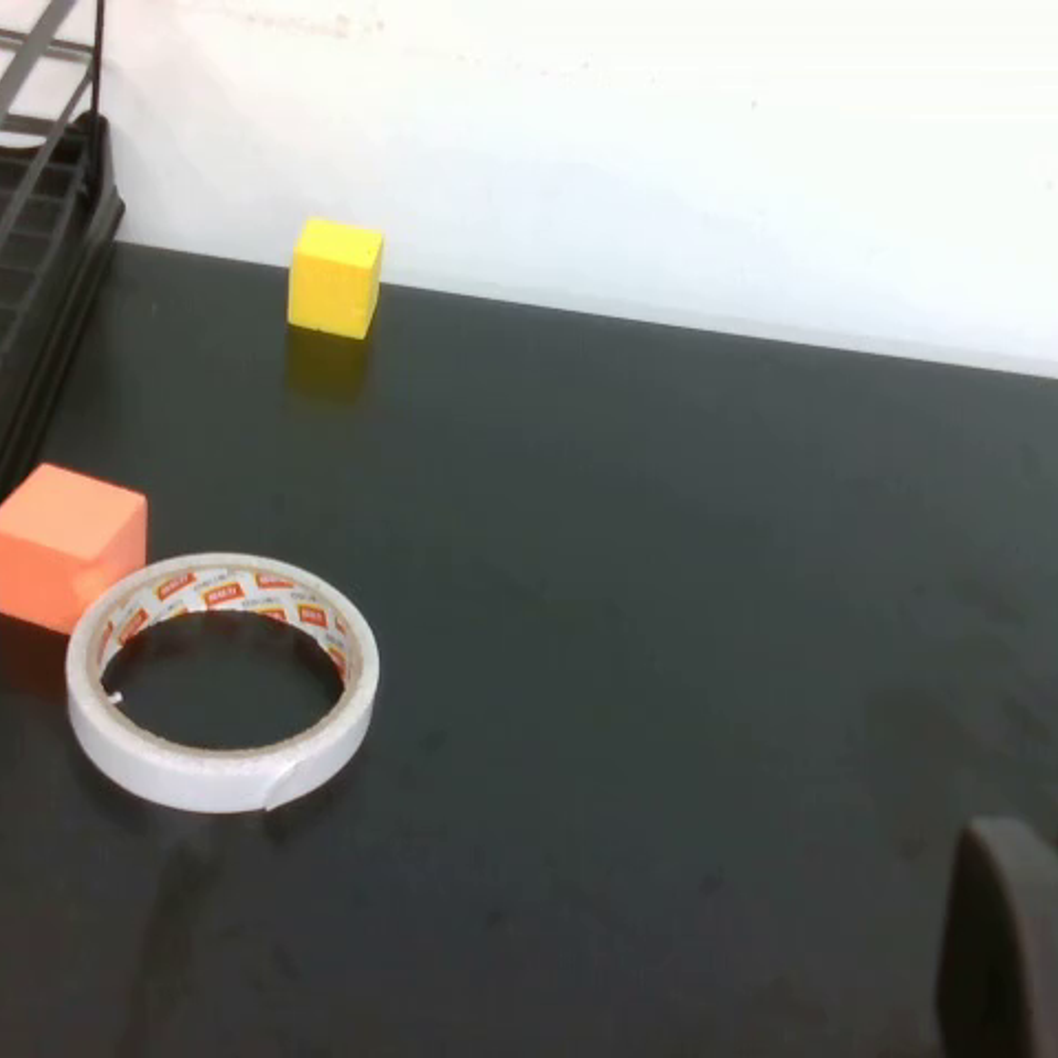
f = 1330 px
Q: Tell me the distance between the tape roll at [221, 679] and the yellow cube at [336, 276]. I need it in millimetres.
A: ~222 millimetres
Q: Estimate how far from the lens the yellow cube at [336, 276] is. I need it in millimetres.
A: ~584 millimetres
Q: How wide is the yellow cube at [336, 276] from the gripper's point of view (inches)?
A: ~1.5 inches
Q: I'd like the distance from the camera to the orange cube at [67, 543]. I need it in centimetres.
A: ~41.8 centimetres
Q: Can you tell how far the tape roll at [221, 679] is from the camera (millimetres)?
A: ~433 millimetres
